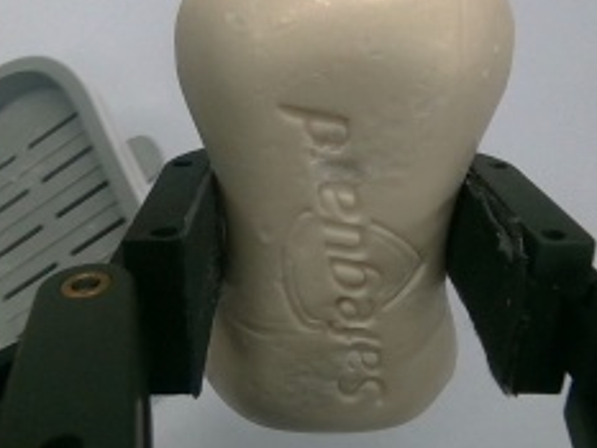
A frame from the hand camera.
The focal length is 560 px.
What's the depth of the surface at [316, 264] in this frame in cm? Format: JSON
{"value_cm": 9.3}

What's the depth of the surface at [439, 259] in this frame in cm? Format: JSON
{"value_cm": 10.0}

What's the depth of the surface at [342, 119] in this frame in cm? Format: JSON
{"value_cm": 8.2}

What's the depth of the surface at [434, 431] in this frame in cm? Format: JSON
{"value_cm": 21.1}

What's the depth of the surface at [37, 34] in this frame in cm? Format: JSON
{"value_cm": 26.9}

What's the depth of the surface at [421, 136] in this frame in cm? Format: JSON
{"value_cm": 8.4}

Looking at this photo, what's the depth of the surface at [270, 131] in cm? Format: JSON
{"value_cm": 8.3}

The surface at [342, 119] to the surface at [37, 34], how far in cm? Format: JSON
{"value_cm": 24.3}

